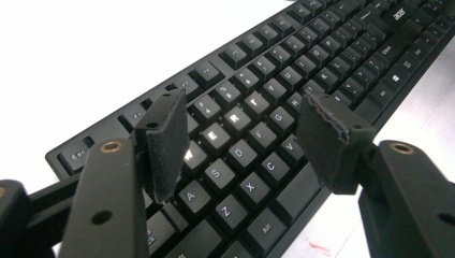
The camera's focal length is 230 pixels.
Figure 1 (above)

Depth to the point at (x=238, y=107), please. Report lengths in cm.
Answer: Estimated at 16.0 centimetres.
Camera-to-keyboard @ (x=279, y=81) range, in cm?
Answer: It's 17.3 centimetres away.
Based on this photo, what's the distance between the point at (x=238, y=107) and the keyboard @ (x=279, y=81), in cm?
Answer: Straight line: 3.9 centimetres.
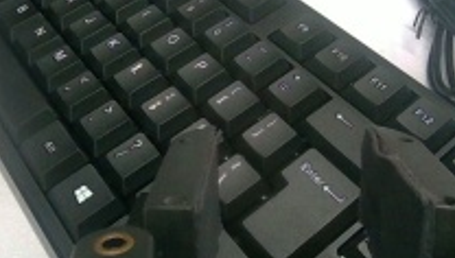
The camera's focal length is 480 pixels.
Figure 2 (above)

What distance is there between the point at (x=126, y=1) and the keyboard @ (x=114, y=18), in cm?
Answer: About 0.9 centimetres, straight-line.
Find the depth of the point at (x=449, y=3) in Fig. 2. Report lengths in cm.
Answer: Around 19.5 centimetres.
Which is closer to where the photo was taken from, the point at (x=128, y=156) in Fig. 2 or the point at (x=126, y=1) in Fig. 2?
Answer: The point at (x=128, y=156) in Fig. 2 is in front.
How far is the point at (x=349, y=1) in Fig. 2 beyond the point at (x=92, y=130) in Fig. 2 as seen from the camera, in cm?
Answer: Around 5.9 centimetres deeper.
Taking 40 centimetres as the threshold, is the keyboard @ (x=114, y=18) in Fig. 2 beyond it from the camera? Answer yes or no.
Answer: no
